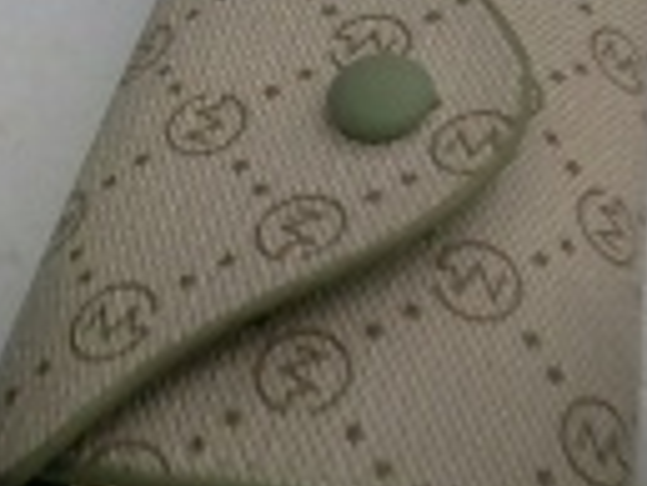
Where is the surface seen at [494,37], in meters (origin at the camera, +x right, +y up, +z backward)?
(0.017, 0.020, -0.109)

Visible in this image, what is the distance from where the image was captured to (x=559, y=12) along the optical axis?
123 millimetres

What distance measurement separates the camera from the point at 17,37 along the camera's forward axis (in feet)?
0.513

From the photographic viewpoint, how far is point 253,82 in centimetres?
11.0

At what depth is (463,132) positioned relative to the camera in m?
0.101

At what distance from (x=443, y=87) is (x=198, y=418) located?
0.039m

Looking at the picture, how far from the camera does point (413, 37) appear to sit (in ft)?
0.361

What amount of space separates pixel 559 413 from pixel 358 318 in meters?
0.019

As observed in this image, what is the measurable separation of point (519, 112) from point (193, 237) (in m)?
0.032

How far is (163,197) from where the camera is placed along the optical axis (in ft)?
0.335

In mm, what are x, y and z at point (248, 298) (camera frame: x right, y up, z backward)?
(-6, -5, -92)

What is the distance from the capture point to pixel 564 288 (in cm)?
10.3

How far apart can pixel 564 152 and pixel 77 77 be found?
72mm

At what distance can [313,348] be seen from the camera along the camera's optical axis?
0.311 feet

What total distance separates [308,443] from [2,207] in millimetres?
66

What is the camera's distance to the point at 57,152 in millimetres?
144

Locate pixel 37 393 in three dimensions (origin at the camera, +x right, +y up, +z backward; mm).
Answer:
(-24, -13, -91)
